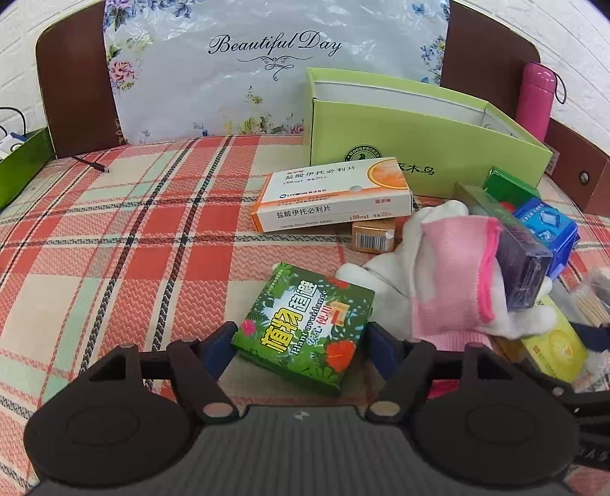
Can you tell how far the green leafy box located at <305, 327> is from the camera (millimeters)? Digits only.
136
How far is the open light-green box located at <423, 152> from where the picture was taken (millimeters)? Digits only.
231
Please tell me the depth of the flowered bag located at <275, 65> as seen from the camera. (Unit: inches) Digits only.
12.4
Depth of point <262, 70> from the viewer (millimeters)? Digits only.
320
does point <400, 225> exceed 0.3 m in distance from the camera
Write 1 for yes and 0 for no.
0
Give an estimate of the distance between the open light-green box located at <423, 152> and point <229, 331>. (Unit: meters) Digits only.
0.222
